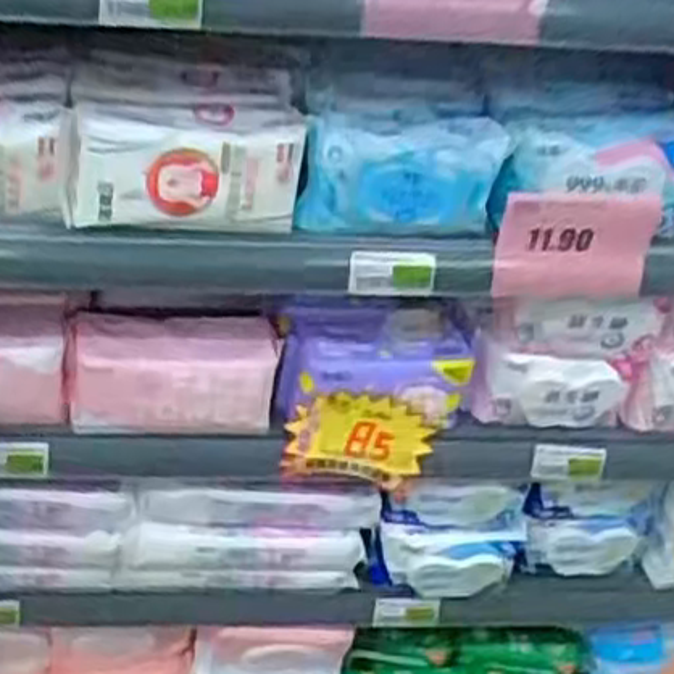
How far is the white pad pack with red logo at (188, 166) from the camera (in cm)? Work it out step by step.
Opposite edges: (70, 160), (302, 166)
Real size ≈ 20.3 cm
Size in pixels = √((302 − 70)² + (166 − 160)²) = 232 px
Focal length ≈ 1100 px
Distance = focal length × real size / size in pixels = 1100 × 20.3 / 232 = 96.2 cm
